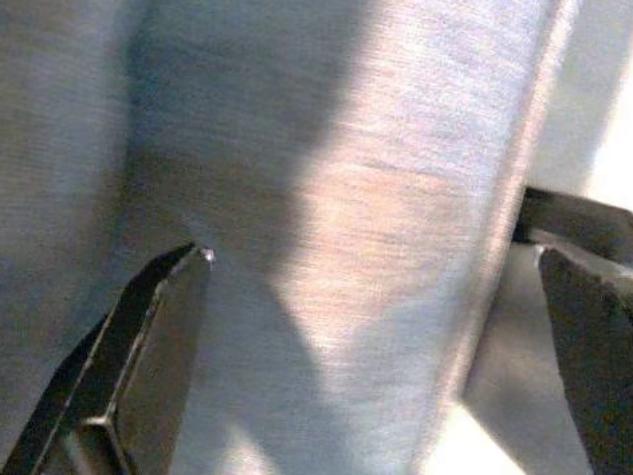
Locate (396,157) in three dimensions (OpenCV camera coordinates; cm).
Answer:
(1.8, -1.8, 12.3)

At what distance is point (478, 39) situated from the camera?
0.421 feet

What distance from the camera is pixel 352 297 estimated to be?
0.128m

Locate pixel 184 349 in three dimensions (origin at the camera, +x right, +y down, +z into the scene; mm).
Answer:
(-21, 18, 92)

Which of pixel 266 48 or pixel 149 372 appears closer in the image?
pixel 149 372

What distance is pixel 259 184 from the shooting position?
0.116 m

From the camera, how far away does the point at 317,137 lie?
11.6cm

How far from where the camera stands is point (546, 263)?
0.108 m

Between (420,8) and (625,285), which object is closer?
(625,285)

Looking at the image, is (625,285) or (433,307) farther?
(433,307)

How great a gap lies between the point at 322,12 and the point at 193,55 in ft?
0.092

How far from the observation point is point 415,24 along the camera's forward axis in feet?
0.389

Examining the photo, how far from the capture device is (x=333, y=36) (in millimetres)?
114

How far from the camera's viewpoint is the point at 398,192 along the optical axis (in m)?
0.126

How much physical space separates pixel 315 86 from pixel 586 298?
6.6 centimetres

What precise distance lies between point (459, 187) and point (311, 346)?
53mm

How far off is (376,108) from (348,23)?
1.9cm

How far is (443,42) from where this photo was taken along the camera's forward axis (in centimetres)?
12.3

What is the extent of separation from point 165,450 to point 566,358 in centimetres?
7.0

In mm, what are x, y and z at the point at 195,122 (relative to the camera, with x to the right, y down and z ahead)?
(-25, -23, 112)
